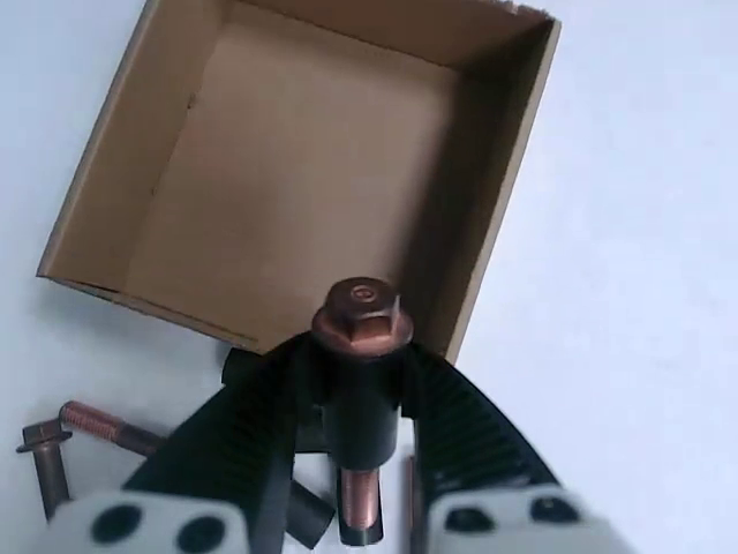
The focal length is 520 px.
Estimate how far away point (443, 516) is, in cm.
7.7
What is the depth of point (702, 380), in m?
0.226
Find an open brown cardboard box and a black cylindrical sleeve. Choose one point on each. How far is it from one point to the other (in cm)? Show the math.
Open brown cardboard box: pixel (300, 196), depth ≈ 23.6 cm
Black cylindrical sleeve: pixel (361, 420), depth ≈ 12.4 cm
Gap in the image plane ≈ 7.8 cm
Depth gap = 23.6 - 12.4 = 11.2 cm
Distance = √(gap in the image plane² + depth gap²) = √(7.8² + 11.2²) = 13.6 cm
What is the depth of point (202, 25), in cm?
23.3
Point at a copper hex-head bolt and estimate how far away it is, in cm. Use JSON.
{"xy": [363, 315], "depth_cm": 11.0}
